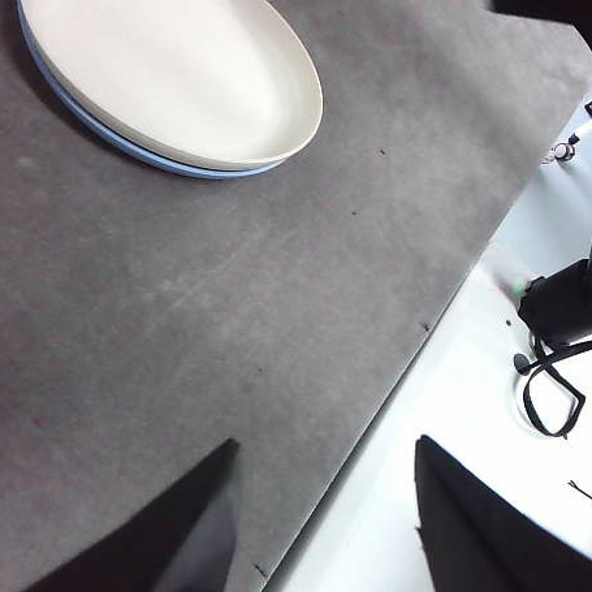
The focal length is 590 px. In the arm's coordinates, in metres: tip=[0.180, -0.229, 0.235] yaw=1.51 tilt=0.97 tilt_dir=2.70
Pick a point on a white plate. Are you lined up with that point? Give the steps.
White plate: pixel (208, 83)
Where the gripper would land, going straight down: (122, 567)
Error right in the image ≈ 0.002 m
Error up in the image ≈ 0.320 m
Image right, in the arm's axes = (cos(yaw), sin(yaw)) = (cos(1.51), sin(1.51)) = (0.061, 0.998)
Image up, in the arm's axes = (-sin(yaw), cos(yaw)) = (-0.998, 0.061)
Move = error right · image right + error up · image up = 0.002 · (0.061, 0.998) + 0.320 · (-0.998, 0.061) = (-0.319, 0.022) m
Goal = tip + move = (0.180, -0.229) + (-0.319, 0.022) = (-0.139, -0.207) m
Length of the move = √((-0.319)² + 0.022²) = 0.320 m
Lined up (within 0.02 m)? 0.320 ≥ 0.02, so no
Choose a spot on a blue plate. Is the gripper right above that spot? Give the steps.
Blue plate: pixel (147, 156)
Where the gripper would land, going straight down: (122, 567)
Error right in the image ≈ -0.030 m, after correcting for the viewing angle (in raw pixels, the point is right of the landing spot)
Error up in the image ≈ 0.228 m
Image right, in the arm's axes = (cos(yaw), sin(yaw)) = (cos(1.51), sin(1.51)) = (0.061, 0.998)
Image up, in the arm's axes = (-sin(yaw), cos(yaw)) = (-0.998, 0.061)
Move = error right · image right + error up · image up = -0.030 · (0.061, 0.998) + 0.228 · (-0.998, 0.061) = (-0.229, -0.016) m
Goal = tip + move = (0.180, -0.229) + (-0.229, -0.016) = (-0.049, -0.245) m
Length of the move = √((-0.229)² + (-0.016)²) = 0.230 m
Lined up (within 0.02 m)? 0.230 ≥ 0.02, so no
